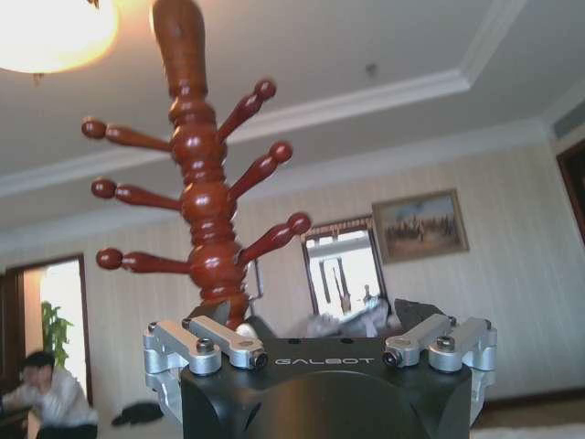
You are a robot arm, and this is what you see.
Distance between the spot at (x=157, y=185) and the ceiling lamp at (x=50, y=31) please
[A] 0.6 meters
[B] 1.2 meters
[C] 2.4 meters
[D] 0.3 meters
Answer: [C]
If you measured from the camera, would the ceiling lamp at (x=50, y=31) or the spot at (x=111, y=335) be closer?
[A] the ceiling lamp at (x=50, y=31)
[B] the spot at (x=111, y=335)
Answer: [A]
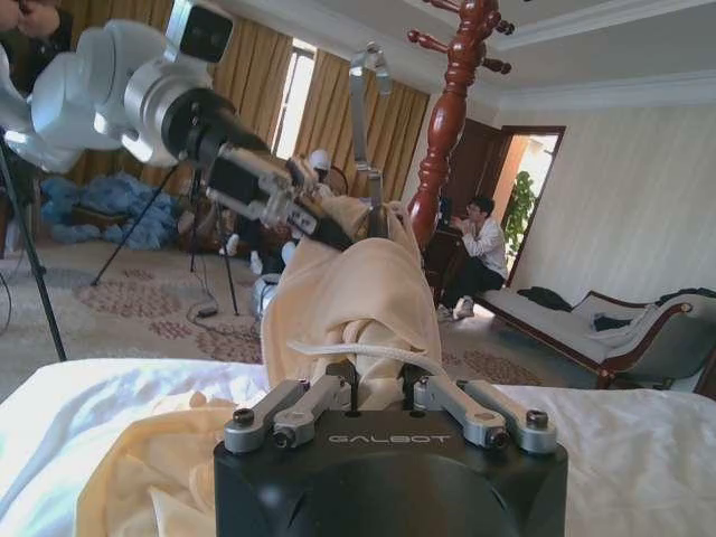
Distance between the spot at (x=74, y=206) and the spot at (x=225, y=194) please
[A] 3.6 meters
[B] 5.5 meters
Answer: [A]
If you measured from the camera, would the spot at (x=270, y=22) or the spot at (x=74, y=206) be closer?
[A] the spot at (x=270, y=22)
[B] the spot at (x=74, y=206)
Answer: [B]
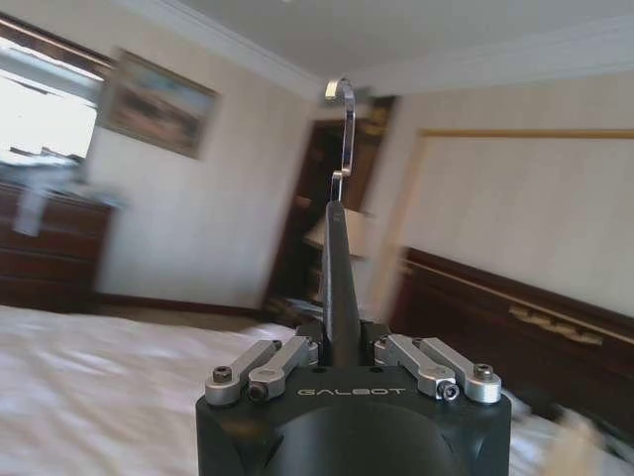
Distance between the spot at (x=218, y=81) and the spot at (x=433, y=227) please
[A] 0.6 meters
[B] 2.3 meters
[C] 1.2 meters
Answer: [B]
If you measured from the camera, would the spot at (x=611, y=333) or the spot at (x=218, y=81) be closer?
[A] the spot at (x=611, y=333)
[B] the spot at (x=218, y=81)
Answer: [A]
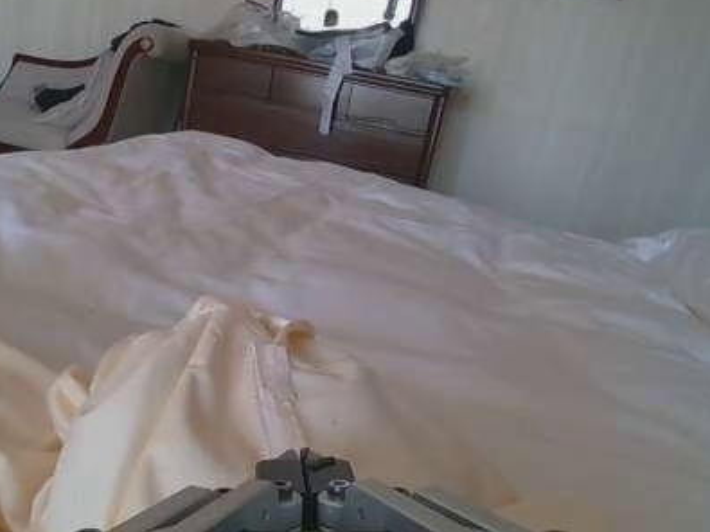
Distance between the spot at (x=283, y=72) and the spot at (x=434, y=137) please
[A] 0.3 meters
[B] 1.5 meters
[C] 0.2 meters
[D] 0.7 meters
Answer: [D]
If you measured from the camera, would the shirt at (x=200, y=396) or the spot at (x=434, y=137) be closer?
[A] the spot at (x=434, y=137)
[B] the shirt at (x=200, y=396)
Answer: [B]
